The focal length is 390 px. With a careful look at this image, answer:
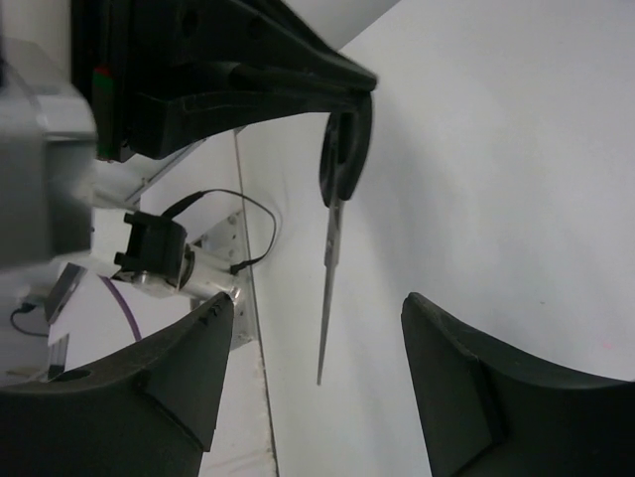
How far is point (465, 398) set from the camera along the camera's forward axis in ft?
0.28

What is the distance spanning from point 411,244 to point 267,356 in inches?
8.57

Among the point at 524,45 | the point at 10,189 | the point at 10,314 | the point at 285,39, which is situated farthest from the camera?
the point at 10,314

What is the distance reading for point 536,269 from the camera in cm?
32.6

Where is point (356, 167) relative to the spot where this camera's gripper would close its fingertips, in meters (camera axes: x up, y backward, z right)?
(0.061, -0.052, 0.020)

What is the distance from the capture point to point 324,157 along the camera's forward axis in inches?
9.28

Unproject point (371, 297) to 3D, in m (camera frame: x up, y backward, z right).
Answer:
(-0.059, -0.411, 0.052)

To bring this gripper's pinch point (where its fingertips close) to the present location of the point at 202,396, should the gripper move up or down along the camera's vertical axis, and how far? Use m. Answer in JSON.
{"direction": "down", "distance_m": 0.020}

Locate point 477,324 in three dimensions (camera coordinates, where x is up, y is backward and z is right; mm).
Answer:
(-73, -340, 136)

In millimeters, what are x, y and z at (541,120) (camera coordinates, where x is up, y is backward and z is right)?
(113, -364, 206)

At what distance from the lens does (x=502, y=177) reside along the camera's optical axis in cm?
37.0

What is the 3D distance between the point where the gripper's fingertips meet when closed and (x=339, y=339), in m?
0.28

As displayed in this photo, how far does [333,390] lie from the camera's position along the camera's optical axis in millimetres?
402

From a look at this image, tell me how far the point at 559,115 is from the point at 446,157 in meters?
0.11

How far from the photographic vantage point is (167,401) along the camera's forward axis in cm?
8.4

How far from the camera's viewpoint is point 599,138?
33.0 centimetres

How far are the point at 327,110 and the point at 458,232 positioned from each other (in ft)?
0.77

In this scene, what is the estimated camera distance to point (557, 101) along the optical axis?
0.36 metres

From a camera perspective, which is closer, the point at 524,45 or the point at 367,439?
the point at 367,439

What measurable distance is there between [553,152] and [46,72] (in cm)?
38.1

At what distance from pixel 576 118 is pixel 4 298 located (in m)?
1.38

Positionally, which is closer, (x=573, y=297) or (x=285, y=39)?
(x=285, y=39)

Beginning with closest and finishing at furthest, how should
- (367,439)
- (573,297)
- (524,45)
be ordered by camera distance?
(573,297), (367,439), (524,45)

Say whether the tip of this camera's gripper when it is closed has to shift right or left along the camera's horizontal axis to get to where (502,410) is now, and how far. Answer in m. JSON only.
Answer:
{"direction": "right", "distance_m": 0.034}

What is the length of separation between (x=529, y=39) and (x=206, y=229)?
1.616 ft

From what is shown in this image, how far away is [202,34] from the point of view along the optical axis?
0.12 meters
